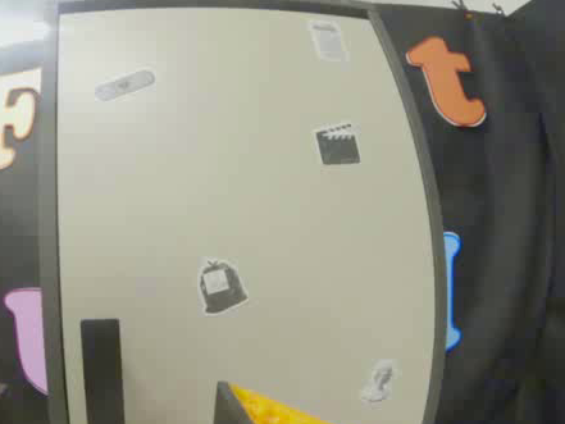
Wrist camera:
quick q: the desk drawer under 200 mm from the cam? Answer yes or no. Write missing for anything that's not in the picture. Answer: missing
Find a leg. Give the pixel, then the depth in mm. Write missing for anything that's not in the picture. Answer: missing
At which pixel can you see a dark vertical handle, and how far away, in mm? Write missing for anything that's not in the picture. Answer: (101, 388), 272 mm
